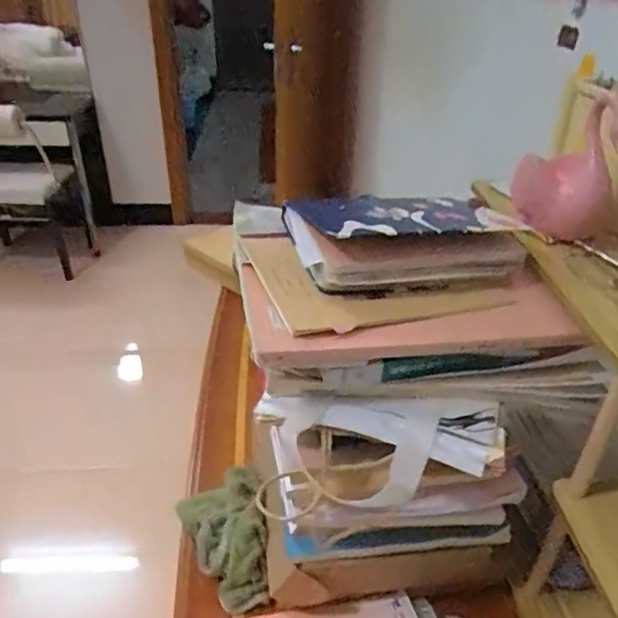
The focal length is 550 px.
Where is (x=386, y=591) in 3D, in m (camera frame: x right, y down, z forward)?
(0.074, 0.272, 0.520)

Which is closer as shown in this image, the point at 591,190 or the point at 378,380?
the point at 378,380

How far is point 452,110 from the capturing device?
118.3 cm

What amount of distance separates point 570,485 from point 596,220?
10.27 inches

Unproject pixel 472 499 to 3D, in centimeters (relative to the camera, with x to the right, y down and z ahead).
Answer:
(13.9, 16.3, 46.6)

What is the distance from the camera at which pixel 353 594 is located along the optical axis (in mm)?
515

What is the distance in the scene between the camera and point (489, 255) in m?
0.492

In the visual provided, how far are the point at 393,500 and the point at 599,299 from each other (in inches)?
9.53

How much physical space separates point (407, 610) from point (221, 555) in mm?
190

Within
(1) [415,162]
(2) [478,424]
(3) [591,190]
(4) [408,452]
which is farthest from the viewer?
(1) [415,162]

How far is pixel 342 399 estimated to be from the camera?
1.488 ft

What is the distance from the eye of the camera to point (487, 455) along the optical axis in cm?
41.3

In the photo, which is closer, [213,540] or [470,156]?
[213,540]

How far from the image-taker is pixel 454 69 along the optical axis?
3.768 ft

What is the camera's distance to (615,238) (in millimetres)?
570

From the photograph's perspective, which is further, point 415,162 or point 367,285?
point 415,162

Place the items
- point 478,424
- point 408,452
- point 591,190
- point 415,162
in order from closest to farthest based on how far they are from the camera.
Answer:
point 408,452, point 478,424, point 591,190, point 415,162

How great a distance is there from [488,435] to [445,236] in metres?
0.168

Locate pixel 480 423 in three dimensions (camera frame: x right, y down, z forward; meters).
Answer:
(0.138, 0.093, 0.443)

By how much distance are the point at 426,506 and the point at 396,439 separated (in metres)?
0.090

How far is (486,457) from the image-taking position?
1.349 ft

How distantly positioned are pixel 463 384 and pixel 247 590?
0.971ft

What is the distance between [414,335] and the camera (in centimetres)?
44.4
